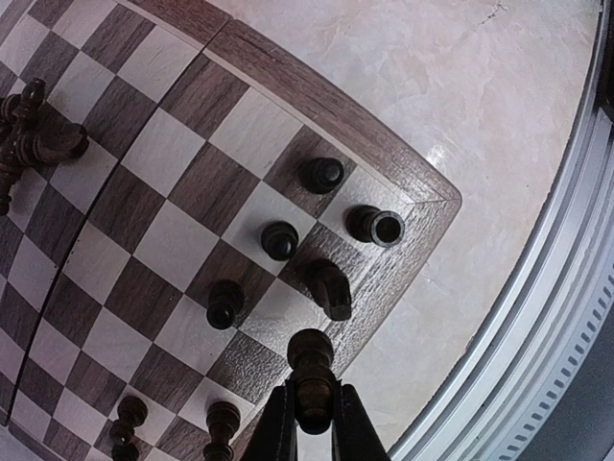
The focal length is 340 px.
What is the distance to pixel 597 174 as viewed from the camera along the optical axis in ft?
0.64

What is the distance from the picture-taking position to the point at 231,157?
14.1cm

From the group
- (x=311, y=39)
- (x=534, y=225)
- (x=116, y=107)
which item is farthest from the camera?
(x=534, y=225)

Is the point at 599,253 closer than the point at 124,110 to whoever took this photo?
No

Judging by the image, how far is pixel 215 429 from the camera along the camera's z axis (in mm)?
132

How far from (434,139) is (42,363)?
0.828 feet

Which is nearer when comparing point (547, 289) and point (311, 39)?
point (311, 39)

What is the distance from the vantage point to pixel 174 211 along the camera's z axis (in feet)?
0.46

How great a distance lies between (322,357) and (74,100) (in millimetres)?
159

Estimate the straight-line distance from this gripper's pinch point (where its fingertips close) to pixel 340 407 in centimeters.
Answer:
1.8

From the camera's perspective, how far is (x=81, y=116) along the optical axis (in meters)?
0.13

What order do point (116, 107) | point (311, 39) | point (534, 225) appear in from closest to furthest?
point (116, 107), point (311, 39), point (534, 225)

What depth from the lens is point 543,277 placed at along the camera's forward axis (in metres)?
0.20

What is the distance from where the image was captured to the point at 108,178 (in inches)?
5.28

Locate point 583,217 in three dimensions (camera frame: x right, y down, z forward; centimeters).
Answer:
(20.6, -1.0, 19.6)

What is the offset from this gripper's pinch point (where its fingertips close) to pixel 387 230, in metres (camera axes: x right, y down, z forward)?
(0.027, -0.051, 0.028)

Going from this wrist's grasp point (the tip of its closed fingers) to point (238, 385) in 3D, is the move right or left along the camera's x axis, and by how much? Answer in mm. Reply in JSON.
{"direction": "left", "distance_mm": 35}

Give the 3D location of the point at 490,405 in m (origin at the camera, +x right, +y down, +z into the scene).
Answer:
(0.132, 0.127, 0.199)

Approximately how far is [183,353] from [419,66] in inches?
7.77

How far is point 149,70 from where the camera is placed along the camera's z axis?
132 mm

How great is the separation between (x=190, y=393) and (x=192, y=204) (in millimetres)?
93

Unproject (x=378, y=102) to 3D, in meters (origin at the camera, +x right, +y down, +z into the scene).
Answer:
(0.038, -0.069, 0.171)

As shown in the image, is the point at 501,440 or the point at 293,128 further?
the point at 501,440

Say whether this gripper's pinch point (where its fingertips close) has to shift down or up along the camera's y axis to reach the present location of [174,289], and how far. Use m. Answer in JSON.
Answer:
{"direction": "up", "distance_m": 0.024}

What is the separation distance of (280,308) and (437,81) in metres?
0.15

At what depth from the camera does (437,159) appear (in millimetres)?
178

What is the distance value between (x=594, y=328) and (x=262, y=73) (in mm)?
309
